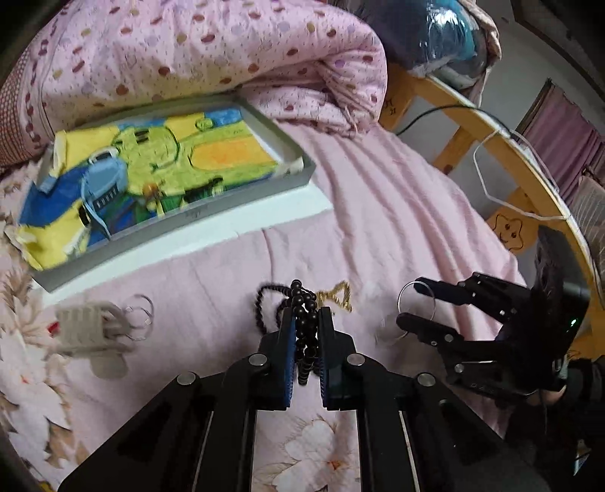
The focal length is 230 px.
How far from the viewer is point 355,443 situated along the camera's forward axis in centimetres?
14.0

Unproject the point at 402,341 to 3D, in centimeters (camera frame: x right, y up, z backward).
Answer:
(10.1, -8.9, -21.2)

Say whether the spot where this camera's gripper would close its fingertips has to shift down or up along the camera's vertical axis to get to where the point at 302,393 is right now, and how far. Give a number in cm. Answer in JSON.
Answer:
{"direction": "down", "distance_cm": 7.4}

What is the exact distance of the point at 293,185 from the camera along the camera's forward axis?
281mm

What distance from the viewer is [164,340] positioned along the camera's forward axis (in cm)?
14.7

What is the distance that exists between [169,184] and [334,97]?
37.0cm

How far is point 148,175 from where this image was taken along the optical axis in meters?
0.22

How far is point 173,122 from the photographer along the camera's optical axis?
0.28 metres

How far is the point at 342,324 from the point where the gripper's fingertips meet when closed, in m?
0.09

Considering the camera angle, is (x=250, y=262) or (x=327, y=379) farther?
(x=250, y=262)

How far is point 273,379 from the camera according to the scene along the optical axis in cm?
6.9

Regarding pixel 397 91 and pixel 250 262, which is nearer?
pixel 250 262

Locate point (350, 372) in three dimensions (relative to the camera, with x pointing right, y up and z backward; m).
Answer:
(0.016, -0.040, -0.071)

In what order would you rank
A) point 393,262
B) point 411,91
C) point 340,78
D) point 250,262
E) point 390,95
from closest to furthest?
point 250,262
point 393,262
point 340,78
point 411,91
point 390,95

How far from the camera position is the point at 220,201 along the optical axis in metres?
0.21

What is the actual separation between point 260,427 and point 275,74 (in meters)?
0.52

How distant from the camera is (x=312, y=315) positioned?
4.92 inches

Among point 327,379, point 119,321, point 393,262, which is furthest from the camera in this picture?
point 393,262

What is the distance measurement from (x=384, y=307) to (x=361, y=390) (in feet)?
0.60

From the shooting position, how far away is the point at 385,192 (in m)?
0.34

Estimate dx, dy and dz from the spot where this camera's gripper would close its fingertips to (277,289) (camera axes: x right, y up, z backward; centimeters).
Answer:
(-2.3, 0.4, -7.4)

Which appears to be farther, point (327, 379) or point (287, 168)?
point (287, 168)

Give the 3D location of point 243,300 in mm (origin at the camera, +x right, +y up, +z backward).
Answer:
(-51, -39, -190)

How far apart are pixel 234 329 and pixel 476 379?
187mm

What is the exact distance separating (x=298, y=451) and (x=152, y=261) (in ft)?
0.66

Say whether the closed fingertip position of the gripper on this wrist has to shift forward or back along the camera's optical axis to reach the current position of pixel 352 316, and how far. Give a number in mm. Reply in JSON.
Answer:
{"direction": "forward", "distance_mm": 84}

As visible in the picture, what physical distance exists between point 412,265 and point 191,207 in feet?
0.85
